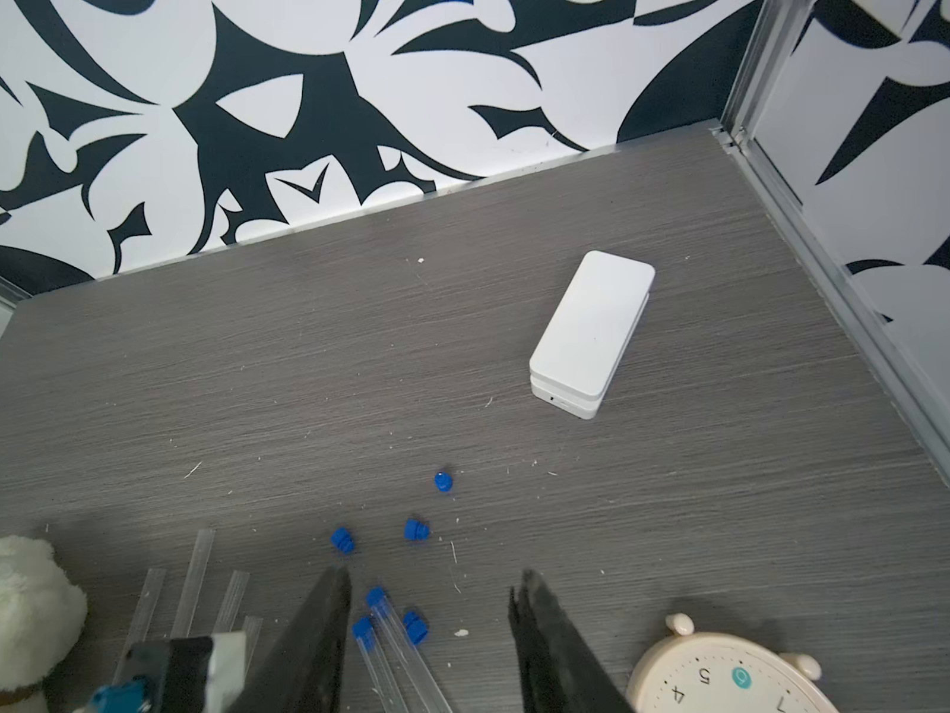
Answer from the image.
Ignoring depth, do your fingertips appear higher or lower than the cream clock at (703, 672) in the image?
Higher.
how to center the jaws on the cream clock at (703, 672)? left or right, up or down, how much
Right: 16.7 centimeters, down: 19.5 centimeters.
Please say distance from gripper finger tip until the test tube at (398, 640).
29.5 centimeters.
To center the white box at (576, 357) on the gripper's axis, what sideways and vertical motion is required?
Right: 11.5 centimeters, down: 6.9 centimeters.
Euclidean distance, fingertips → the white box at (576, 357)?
29.0 centimeters.
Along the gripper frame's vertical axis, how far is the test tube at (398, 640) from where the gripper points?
Down: 25.8 centimeters.
